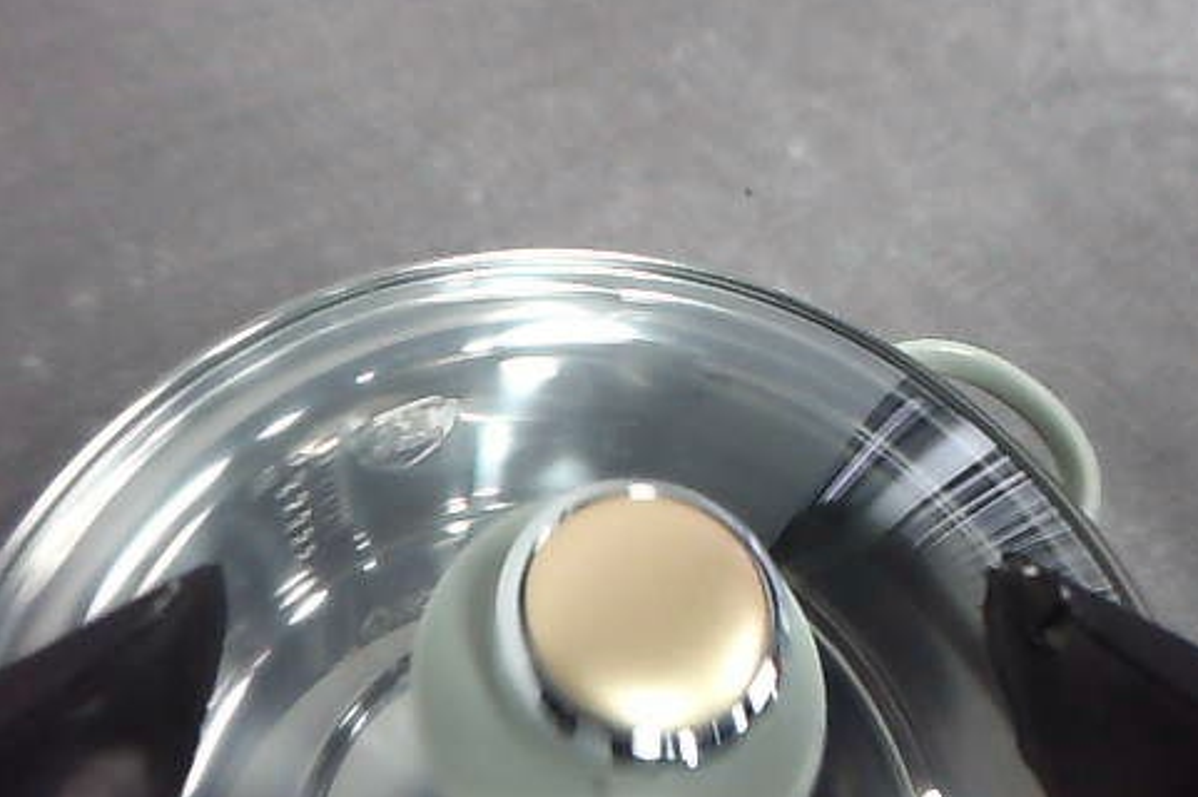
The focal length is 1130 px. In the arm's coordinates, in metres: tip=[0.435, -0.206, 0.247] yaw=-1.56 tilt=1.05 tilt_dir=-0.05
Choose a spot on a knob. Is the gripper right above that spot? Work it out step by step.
Knob: pixel (641, 703)
Where the gripper would land: (577, 752)
Error right in the image ≈ 0.009 m
Error up in the image ≈ 0.006 m
Image right, in the arm's axes = (cos(yaw), sin(yaw)) = (cos(-1.56), sin(-1.56)) = (0.011, -1.000)
Image up, in the arm's axes = (-sin(yaw), cos(yaw)) = (1.000, 0.011)
Move = error right × image right + error up × image up = 0.009 × (0.011, -1.000) + 0.006 × (1.000, 0.011) = (0.006, -0.009) m
New position = tip + move = (0.435, -0.206) + (0.006, -0.009) = (0.441, -0.215) m
Distance to move = √(0.006² + (-0.009)²) = 0.011 m
Lined up (within 0.02 m)? 0.011 < 0.02, so yes
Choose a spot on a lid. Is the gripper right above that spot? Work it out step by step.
Lid: pixel (397, 444)
Where the gripper would land: (577, 752)
Error right in the image ≈ -0.042 m
Error up in the image ≈ 0.100 m
Image right, in the arm's axes = (cos(yaw), sin(yaw)) = (cos(-1.56), sin(-1.56)) = (0.011, -1.000)
Image up, in the arm's axes = (-sin(yaw), cos(yaw)) = (1.000, 0.011)
Move = error right × image right + error up × image up = -0.042 × (0.011, -1.000) + 0.100 × (1.000, 0.011) = (0.100, 0.043) m
New position = tip + move = (0.435, -0.206) + (0.100, 0.043) = (0.535, -0.163) m
Distance to move = √(0.100² + 0.043²) = 0.109 m
Lined up (within 0.02 m)? 0.109 ≥ 0.02, so no
